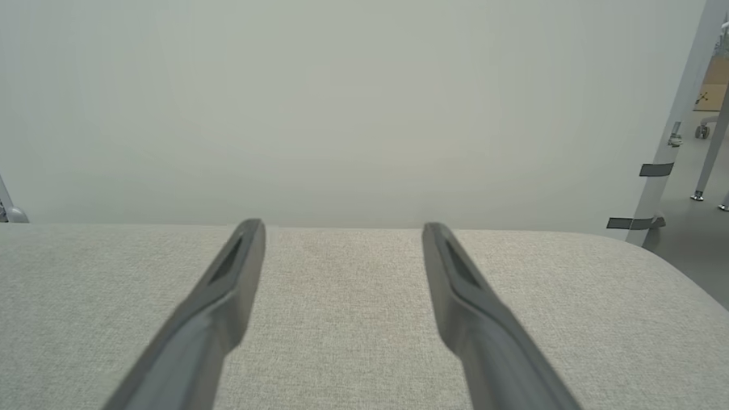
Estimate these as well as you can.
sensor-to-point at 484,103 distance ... 58.9cm.
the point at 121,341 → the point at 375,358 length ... 20.0cm.
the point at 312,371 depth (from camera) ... 28.3cm.
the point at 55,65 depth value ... 60.5cm.
